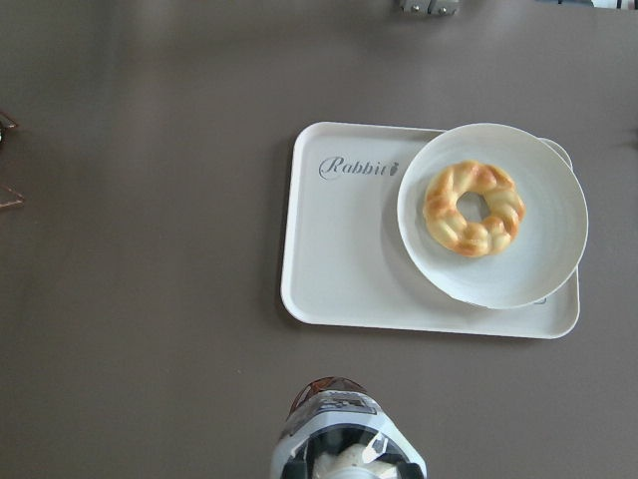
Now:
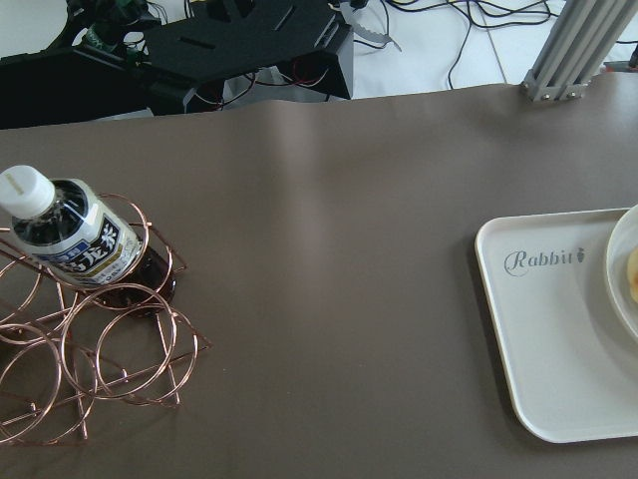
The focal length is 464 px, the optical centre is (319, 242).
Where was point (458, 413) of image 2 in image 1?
[235, 288]
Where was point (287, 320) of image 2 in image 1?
[104, 184]
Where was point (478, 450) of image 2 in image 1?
[243, 320]
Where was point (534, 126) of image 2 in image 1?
[397, 37]
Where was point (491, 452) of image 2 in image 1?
[254, 324]
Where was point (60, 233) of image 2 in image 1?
out of view
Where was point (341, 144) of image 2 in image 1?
[199, 22]
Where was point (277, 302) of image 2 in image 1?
[98, 167]
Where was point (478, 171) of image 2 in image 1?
[326, 73]
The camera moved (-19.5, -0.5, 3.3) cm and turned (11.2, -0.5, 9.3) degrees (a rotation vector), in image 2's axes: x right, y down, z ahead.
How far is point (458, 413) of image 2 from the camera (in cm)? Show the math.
Same point in image 1: (235, 288)
Lens distortion: small
With the camera's turn undone = (235, 288) rotated by (-11.2, 0.5, -9.3) degrees = (252, 396)
Disparity in x = 252 − 458 = -206 px
Pixels from centre = 252 − 319 = -67 px
Depth = (focal length × move right − pixels from centre × move ahead) ÷ disparity = (464 × (-19.5) − (-67) × 3.3) ÷ (-206) = (-9048 − (-221.1)) ÷ (-206) = -8826.9 ÷ (-206) = 42.8 cm
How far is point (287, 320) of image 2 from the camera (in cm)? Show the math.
Same point in image 1: (104, 184)
Lens distortion: small
With the camera's turn undone = (104, 184) rotated by (-11.2, 0.5, -9.3) degrees = (109, 310)
Disparity in x = 109 − 287 = -178 px
Pixels from centre = 109 − 319 = -210 px
Depth = (focal length × move right − pixels from centre × move ahead) ÷ disparity = (464 × (-19.5) − (-210) × 3.3) ÷ (-178) = (-9048 − (-693)) ÷ (-178) = -8355 ÷ (-178) = 46.9 cm
